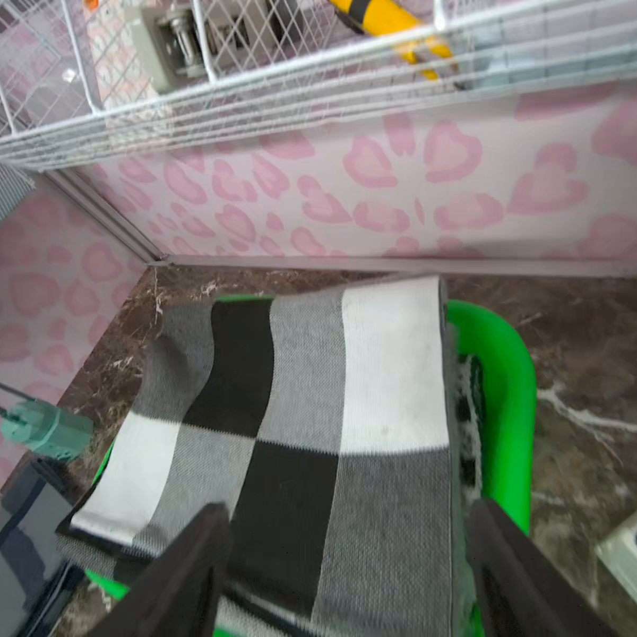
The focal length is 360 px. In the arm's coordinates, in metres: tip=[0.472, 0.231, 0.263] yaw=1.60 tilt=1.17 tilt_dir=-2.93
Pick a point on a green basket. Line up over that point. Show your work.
Green basket: pixel (487, 337)
Going straight down, the gripper lands at: (441, 576)
Gap right in the image: about 0.056 m
Gap up in the image: about 0.142 m
Image right, in the arm's axes = (cos(yaw), sin(yaw)) = (cos(1.60), sin(1.60)) = (-0.029, 1.000)
Image up, in the arm's axes = (-sin(yaw), cos(yaw)) = (-1.000, -0.029)
Move = gap right * image right + gap up * image up = 0.056 * (-0.029, 1.000) + 0.142 * (-1.000, -0.029) = (-0.144, 0.052) m
Target = tip + move = (0.472, 0.231) + (-0.144, 0.052) = (0.328, 0.283) m
Distance to move = sqrt((-0.144)^2 + 0.052^2) = 0.153 m
Lined up already (within 0.02 m)? 0.153 >= 0.02, so no
